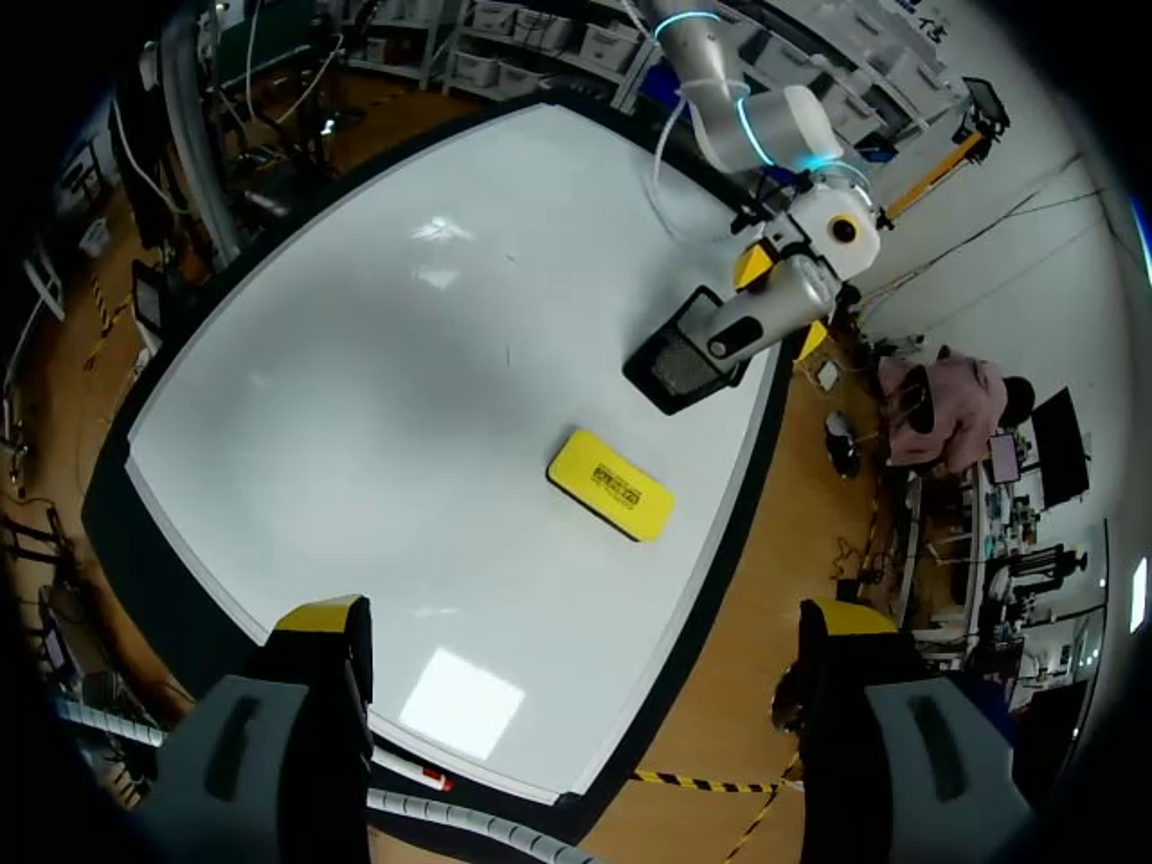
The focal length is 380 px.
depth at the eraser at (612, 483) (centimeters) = 31.3
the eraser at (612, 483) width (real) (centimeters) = 5.4
